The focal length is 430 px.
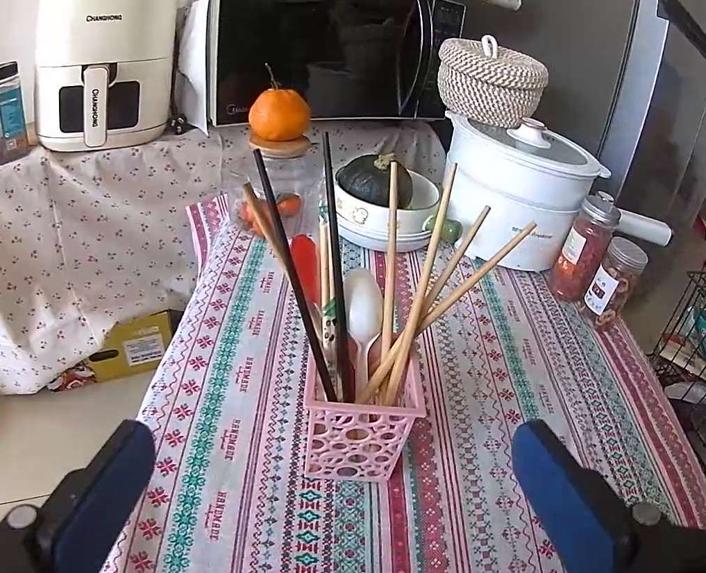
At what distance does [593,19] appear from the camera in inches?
22.89

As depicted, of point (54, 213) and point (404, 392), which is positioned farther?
point (54, 213)

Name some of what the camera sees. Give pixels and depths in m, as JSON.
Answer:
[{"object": "white cooking pot", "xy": [525, 193], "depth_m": 0.505}, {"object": "orange", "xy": [280, 114], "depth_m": 0.496}, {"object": "counter", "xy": [282, 561], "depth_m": 0.247}, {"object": "woven basket", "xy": [491, 75], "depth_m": 0.499}]

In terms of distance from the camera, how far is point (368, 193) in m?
0.538

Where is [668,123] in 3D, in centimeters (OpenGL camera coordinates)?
(62.3, 32.7, -62.6)

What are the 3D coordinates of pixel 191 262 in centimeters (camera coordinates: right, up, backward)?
(-29.0, 4.5, -73.4)

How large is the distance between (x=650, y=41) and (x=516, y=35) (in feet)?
1.022

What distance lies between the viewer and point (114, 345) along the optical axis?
0.654 m

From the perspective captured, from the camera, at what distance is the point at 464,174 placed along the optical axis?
0.551 m

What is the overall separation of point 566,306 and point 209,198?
0.581 meters

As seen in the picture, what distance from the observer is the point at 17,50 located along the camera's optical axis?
1.687ft

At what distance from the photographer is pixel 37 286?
55.5 cm

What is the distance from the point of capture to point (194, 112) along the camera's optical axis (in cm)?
61.5

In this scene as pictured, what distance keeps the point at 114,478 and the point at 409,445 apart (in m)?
0.302

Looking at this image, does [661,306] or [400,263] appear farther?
[661,306]

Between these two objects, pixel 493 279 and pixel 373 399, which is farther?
pixel 493 279

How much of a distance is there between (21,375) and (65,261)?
8.58 inches

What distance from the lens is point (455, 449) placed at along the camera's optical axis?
34.5 cm
